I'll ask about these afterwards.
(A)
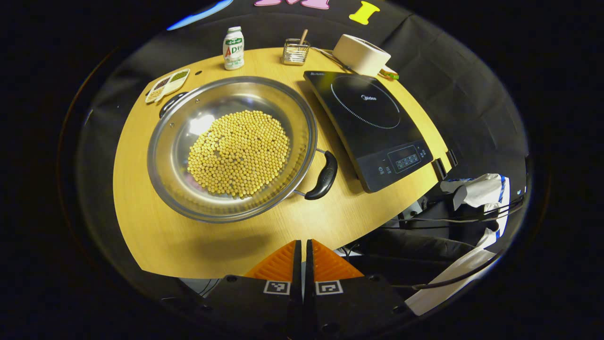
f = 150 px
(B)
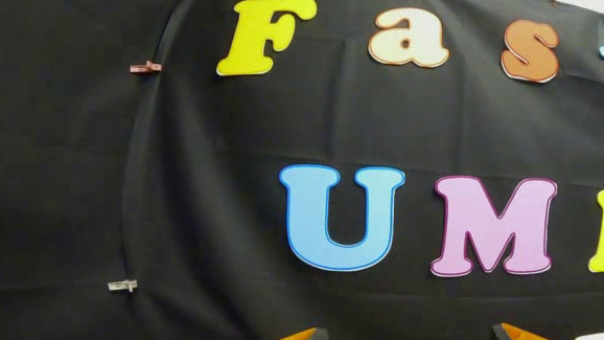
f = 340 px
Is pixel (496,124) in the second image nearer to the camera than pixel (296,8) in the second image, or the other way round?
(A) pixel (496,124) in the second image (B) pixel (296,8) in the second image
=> (A) pixel (496,124) in the second image
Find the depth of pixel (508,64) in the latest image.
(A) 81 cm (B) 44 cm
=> (A) 81 cm
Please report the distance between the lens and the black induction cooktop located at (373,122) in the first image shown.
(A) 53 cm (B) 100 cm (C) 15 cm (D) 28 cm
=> (D) 28 cm
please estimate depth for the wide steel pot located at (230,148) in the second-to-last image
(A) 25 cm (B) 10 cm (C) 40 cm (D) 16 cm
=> (A) 25 cm
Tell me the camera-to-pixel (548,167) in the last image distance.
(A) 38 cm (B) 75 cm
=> (B) 75 cm
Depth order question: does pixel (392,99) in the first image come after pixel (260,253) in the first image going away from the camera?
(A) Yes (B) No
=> (A) Yes
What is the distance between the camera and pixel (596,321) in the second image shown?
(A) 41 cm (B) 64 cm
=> (B) 64 cm
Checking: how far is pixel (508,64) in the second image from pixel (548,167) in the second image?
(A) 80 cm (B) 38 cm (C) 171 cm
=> (B) 38 cm
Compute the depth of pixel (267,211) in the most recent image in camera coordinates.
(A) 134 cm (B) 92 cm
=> (B) 92 cm
